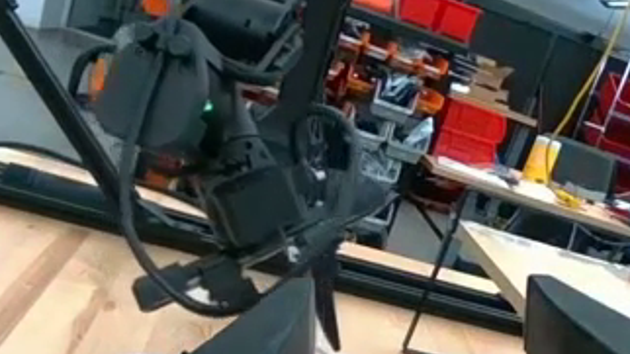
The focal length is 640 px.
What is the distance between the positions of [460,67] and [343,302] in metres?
1.784

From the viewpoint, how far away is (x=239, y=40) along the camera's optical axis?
0.427m

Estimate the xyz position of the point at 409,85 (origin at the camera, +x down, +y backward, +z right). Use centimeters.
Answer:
(-32.3, -221.5, 33.8)

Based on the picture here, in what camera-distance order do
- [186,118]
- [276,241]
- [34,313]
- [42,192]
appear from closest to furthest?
[186,118], [276,241], [34,313], [42,192]

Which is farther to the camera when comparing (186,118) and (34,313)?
(34,313)

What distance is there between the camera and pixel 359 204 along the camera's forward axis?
0.433m

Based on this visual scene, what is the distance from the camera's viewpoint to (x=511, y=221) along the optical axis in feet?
9.487

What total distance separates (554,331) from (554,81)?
4311 millimetres

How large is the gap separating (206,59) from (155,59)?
0.032 metres

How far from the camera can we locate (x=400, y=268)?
2.619ft

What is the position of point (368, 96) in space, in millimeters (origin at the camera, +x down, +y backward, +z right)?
(-283, -2239, 195)

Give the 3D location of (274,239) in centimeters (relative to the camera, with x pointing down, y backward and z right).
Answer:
(4.0, -40.4, -2.5)

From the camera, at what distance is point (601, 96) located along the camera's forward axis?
3.932 meters

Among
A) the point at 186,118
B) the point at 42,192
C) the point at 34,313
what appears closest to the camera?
the point at 186,118

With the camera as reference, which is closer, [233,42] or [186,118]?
[186,118]

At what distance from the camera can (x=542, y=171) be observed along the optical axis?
100.27 inches

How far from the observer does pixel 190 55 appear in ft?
1.184

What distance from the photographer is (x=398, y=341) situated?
0.641 meters

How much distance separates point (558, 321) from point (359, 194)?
1.142 ft

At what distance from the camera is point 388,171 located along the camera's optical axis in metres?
2.204

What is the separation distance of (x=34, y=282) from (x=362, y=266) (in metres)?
0.367

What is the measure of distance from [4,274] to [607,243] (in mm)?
2892
